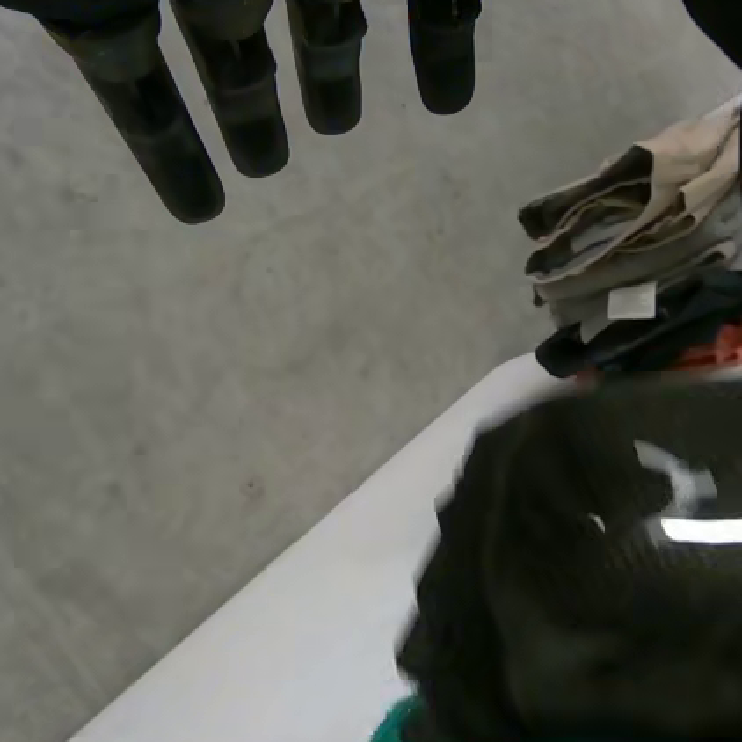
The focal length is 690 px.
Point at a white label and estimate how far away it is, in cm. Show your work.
Pixel: (630, 301)
Edges: (609, 300), (654, 300)
Span in the image = 654 - 609 = 45 px
True span ≈ 4.3 cm
Depth = focal length · true span / span in the image = 690 · 4.3 / 45 = 65.9 cm
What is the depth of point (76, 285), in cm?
61.5
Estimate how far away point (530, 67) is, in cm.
120.5
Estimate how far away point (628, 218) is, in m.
0.626
